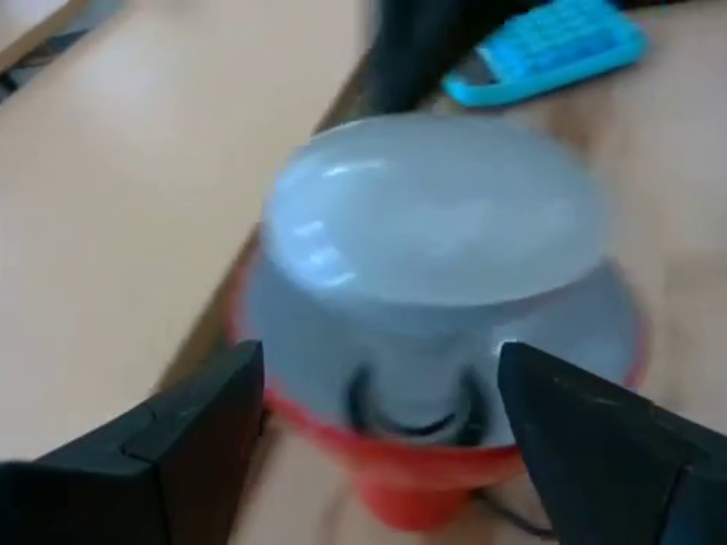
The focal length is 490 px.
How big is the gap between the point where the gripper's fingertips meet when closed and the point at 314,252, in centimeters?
3.1

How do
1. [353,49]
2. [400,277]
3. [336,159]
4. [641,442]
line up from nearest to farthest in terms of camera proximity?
[641,442] → [400,277] → [336,159] → [353,49]

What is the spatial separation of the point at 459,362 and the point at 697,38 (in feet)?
1.361

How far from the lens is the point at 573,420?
0.080 m

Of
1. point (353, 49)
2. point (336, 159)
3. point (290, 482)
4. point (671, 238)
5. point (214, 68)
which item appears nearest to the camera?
point (336, 159)

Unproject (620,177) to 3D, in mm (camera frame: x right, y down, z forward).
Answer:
(168, -62, 329)

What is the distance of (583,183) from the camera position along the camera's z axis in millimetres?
134

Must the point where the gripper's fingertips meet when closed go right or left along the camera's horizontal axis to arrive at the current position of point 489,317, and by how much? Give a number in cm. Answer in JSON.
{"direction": "right", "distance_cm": 2.4}

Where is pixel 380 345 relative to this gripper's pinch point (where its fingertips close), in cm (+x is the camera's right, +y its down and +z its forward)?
(0.0, 0.0, 2.5)

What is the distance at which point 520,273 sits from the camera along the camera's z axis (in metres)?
0.113

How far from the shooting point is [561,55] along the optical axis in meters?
0.395

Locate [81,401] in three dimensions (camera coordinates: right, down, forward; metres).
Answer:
(-0.191, 0.088, 0.320)

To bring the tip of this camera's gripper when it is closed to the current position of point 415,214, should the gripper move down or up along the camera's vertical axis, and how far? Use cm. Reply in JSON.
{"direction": "up", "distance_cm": 3.5}

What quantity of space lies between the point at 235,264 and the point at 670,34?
1.309 ft

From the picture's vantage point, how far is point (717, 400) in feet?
0.747

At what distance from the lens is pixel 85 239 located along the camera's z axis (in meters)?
0.457

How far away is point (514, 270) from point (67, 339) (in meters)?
0.370

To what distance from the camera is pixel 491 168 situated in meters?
0.136

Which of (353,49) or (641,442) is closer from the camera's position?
(641,442)

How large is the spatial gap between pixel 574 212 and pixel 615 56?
0.336 metres

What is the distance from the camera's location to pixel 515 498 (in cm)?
22.3

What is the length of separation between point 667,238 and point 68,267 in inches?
18.40

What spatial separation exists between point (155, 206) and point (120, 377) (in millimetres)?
193

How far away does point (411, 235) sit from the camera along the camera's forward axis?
12.0 centimetres

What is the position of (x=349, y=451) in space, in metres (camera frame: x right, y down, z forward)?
(-0.004, 0.049, 0.134)

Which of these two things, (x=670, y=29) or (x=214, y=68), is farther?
(x=214, y=68)

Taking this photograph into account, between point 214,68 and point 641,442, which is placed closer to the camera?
point 641,442
